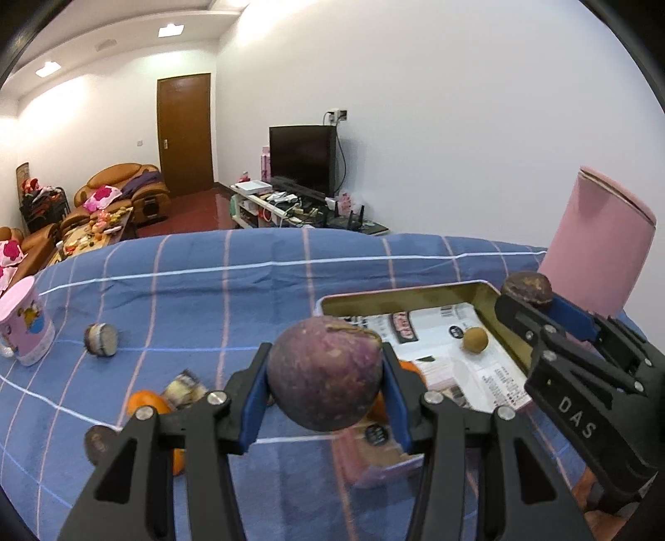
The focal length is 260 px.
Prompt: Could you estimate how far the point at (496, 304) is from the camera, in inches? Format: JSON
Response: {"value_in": 5.3}

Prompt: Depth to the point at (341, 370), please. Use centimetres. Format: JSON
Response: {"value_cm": 8.4}

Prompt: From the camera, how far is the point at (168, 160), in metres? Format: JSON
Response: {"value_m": 3.087}

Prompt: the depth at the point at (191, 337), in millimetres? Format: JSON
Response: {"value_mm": 227}

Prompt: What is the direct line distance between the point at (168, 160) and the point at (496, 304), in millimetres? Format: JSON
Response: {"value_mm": 4379}

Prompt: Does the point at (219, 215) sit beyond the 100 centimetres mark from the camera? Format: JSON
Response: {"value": true}

